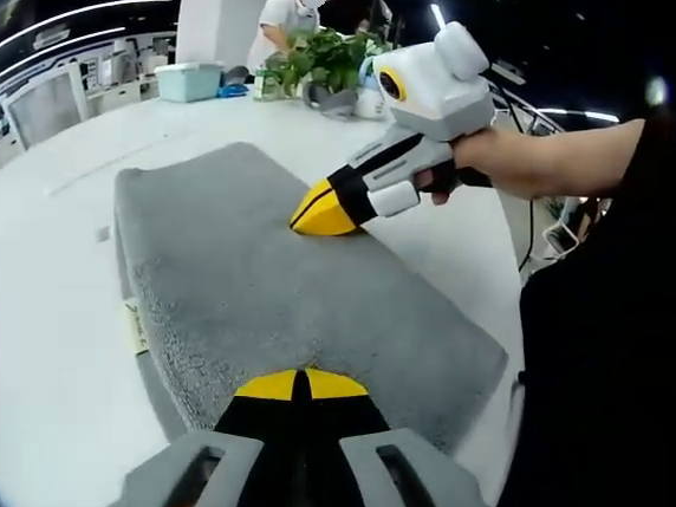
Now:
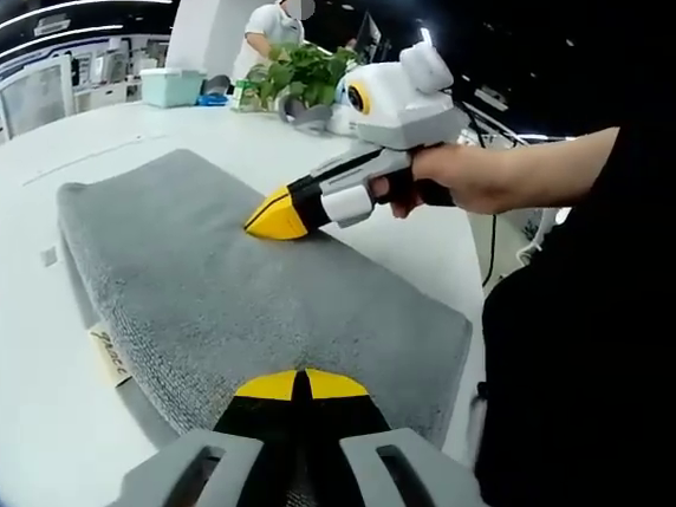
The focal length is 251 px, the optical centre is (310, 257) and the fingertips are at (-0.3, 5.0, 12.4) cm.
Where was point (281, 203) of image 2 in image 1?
[328, 199]
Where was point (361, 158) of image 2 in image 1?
[399, 146]
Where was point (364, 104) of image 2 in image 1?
[400, 92]
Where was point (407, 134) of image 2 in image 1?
[449, 125]
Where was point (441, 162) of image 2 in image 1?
[481, 149]
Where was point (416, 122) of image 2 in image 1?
[458, 112]
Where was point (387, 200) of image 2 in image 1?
[429, 190]
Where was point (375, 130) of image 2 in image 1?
[414, 119]
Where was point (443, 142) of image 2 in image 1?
[483, 129]
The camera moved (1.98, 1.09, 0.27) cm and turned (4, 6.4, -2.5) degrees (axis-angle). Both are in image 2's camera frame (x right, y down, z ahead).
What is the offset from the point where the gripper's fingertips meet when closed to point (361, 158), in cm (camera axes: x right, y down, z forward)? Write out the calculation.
Match in image 1: (399, 146)
Lens distortion: too large to triangulate
Estimated depth ≈ 19.5 cm
Right of the camera ≈ 4.2 cm
Down from the camera ≈ -8.2 cm
Offset = (right, down, depth) - fingertips = (4.2, -8.2, 19.5) - (-0.3, 5.0, 12.4) = (4.5, -13.2, 7.1) cm
Between the fingers? no
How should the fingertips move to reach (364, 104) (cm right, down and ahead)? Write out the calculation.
Match in image 1: (400, 92)
Lens distortion: too large to triangulate
Estimated depth ≈ 15.4 cm
Right of the camera ≈ 3.9 cm
Down from the camera ≈ -11.0 cm
Offset = (right, down, depth) - fingertips = (3.9, -11.0, 15.4) - (-0.3, 5.0, 12.4) = (4.2, -16.0, 3.0) cm
Between the fingers? no
